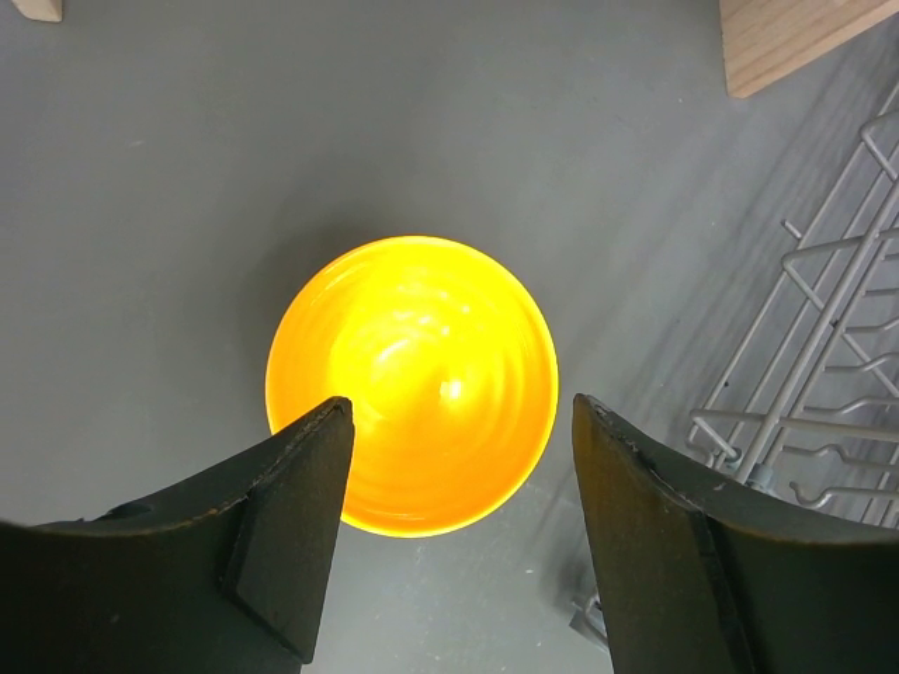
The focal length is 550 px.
lateral correction for the orange-yellow bowl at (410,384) = Left.
fingertip approach offset of the orange-yellow bowl = 7.0 centimetres.
